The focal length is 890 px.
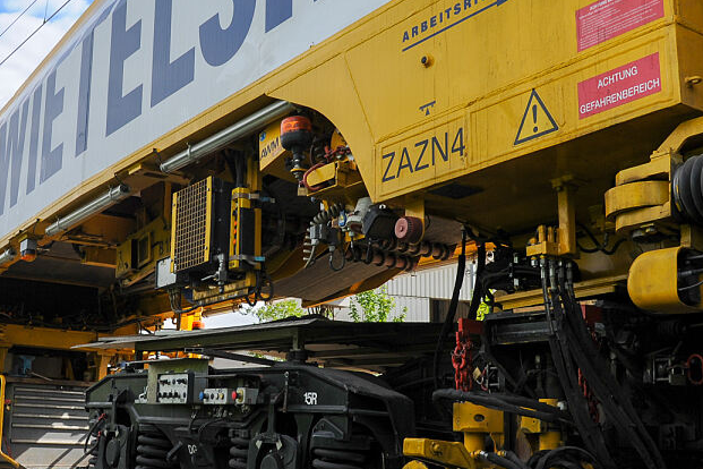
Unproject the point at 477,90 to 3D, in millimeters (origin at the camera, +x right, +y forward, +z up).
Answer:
(496, 3605, 576)

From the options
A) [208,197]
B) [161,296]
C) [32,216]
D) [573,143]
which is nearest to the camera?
[573,143]

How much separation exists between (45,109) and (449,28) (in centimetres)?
572

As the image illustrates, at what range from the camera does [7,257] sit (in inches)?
347

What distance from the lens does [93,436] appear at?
277 inches

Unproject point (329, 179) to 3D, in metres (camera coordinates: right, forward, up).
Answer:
(-0.11, 4.55, 0.28)

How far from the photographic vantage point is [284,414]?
4.82 meters

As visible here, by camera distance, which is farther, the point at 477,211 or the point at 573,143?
the point at 477,211

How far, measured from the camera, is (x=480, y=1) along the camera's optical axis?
3.66 metres

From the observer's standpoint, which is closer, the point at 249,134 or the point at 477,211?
the point at 477,211

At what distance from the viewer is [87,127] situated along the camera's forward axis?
288 inches

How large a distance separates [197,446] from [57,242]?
482cm

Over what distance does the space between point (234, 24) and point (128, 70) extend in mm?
1678

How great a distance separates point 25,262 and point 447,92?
23.5 feet

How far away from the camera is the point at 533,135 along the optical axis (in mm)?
3337

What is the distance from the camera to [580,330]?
3.32 metres

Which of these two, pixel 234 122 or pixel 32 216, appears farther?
pixel 32 216

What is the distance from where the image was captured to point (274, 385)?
476 centimetres

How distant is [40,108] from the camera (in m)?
8.58

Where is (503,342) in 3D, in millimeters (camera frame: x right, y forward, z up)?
(628, 3778, -452)

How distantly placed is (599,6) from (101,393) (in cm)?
474

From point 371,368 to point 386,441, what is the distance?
60.5 inches

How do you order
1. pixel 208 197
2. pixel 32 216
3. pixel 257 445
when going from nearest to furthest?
pixel 257 445 < pixel 208 197 < pixel 32 216
